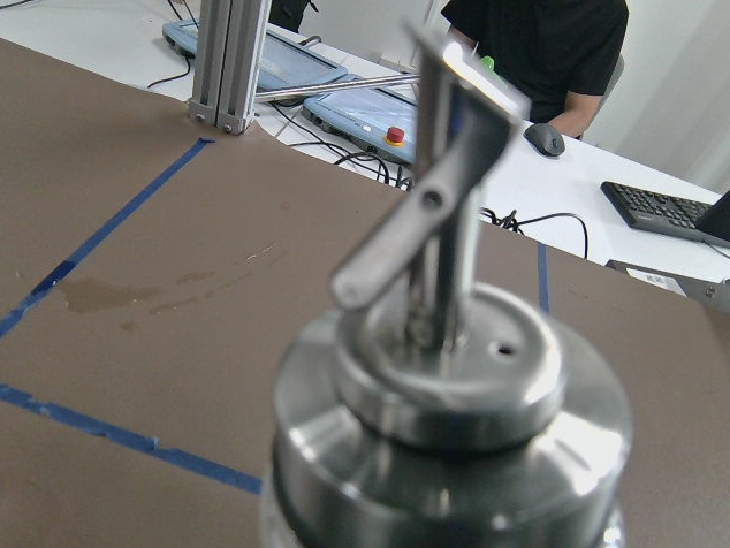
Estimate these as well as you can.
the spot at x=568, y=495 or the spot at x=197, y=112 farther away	The spot at x=197, y=112
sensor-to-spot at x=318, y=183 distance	59.2cm
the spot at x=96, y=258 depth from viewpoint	41.8cm
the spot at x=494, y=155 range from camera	11.2cm
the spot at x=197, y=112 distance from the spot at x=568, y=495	58.2cm
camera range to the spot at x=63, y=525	27.7cm
